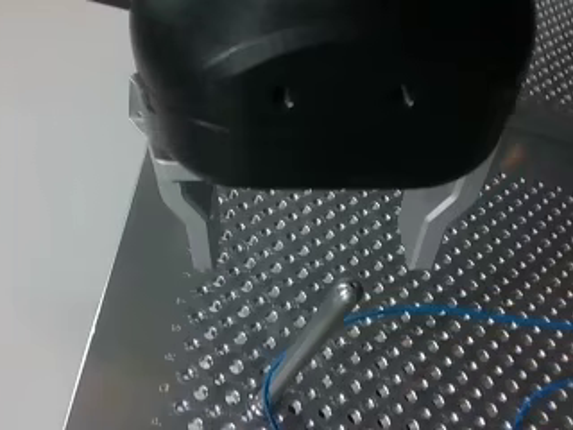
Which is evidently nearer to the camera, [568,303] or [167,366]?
[167,366]

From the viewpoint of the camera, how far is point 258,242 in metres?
0.407

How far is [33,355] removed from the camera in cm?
32.0

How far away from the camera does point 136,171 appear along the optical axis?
16.61 inches

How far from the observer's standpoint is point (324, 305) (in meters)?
0.226

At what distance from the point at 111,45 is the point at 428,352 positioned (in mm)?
395

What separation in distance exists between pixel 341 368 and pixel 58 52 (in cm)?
37.3

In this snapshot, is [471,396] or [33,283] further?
[471,396]

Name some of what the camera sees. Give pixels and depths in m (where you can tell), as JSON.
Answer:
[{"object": "blue cable", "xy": [461, 314]}, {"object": "upright post", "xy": [316, 326], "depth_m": 0.241}]

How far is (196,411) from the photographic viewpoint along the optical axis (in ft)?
1.065

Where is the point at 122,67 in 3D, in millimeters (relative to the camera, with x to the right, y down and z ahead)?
(-151, -136, 502)

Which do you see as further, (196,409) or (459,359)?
(459,359)

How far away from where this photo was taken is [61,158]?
0.415 meters

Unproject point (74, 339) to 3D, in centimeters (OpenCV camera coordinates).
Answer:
(-13.1, 7.7, 33.2)

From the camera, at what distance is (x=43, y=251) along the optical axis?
36.2 centimetres

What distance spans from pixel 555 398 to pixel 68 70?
47.6 cm

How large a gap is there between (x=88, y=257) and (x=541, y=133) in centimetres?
46.8

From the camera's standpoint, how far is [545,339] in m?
0.426
